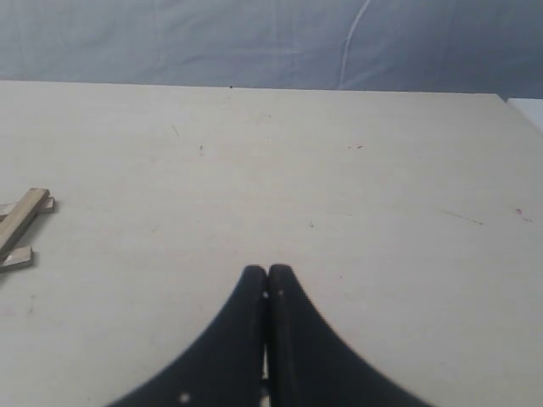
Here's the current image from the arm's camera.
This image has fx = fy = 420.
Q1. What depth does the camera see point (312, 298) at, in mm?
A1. 339 millimeters

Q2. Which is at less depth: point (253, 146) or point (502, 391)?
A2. point (502, 391)

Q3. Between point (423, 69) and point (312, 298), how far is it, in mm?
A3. 632 millimeters

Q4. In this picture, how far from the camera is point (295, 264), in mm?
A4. 367 millimeters

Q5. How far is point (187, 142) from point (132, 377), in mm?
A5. 316 millimeters

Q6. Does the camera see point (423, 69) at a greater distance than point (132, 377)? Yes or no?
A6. yes

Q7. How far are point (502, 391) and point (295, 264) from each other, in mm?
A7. 172 millimeters

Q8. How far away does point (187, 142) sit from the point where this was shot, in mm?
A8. 536 millimeters

